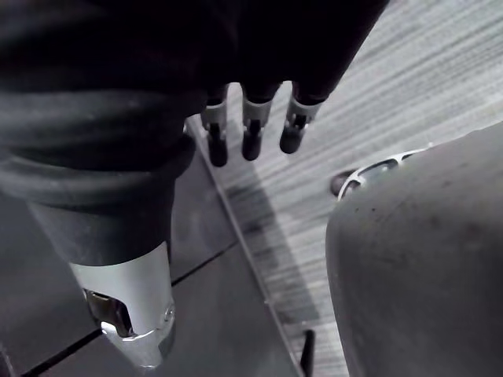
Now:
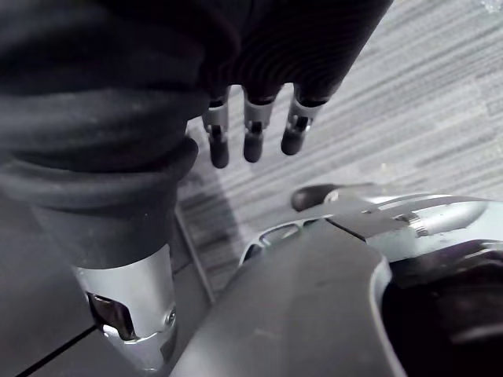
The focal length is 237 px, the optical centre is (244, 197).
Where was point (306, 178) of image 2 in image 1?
[345, 162]
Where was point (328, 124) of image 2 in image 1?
[368, 106]
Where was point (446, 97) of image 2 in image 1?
[496, 70]
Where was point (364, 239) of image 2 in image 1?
moved
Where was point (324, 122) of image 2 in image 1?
[365, 103]
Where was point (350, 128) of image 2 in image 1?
[392, 108]
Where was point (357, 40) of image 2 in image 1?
on the gripper
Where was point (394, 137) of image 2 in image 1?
[441, 115]
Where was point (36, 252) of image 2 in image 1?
hidden
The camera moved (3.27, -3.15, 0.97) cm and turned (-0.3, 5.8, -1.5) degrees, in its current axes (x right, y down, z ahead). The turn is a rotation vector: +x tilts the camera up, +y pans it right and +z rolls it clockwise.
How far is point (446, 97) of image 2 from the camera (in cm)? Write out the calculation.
Same point in image 1: (496, 70)
Lens distortion: too large to triangulate
Depth ≈ 44.4 cm
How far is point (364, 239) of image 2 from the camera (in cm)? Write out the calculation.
Same point in image 1: it moved, so can't triangulate
Depth ≈ 10.5 cm
